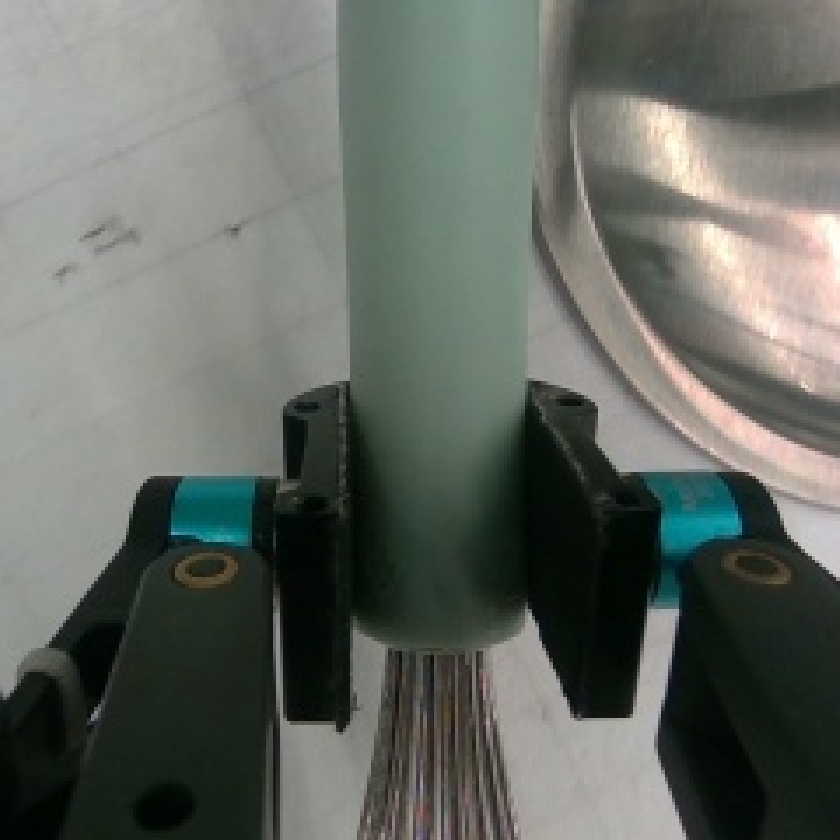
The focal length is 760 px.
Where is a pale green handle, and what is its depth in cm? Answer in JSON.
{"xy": [439, 57], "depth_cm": 7.9}
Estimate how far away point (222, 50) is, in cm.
12.6
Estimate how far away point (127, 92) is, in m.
0.12
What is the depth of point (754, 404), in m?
0.13
